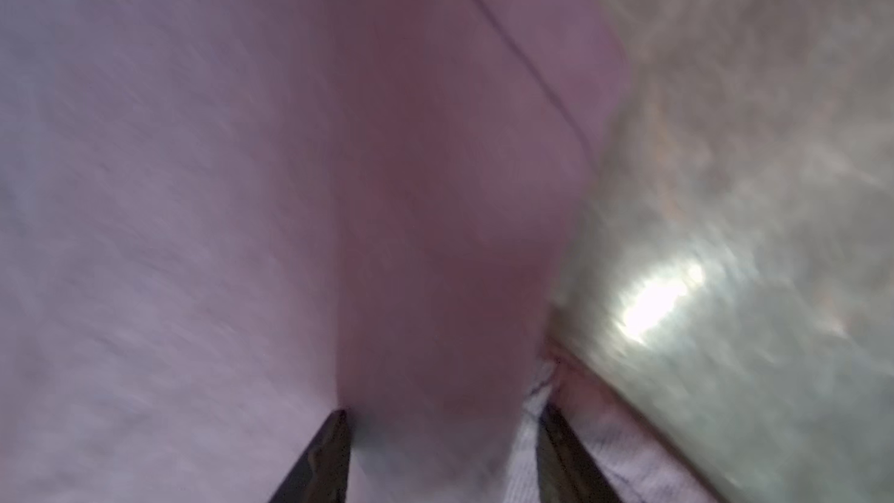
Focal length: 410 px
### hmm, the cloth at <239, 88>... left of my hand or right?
left

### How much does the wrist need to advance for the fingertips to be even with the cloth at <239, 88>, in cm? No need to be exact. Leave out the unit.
3

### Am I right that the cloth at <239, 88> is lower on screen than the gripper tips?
no

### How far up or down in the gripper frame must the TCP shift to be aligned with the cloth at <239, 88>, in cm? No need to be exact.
7 up

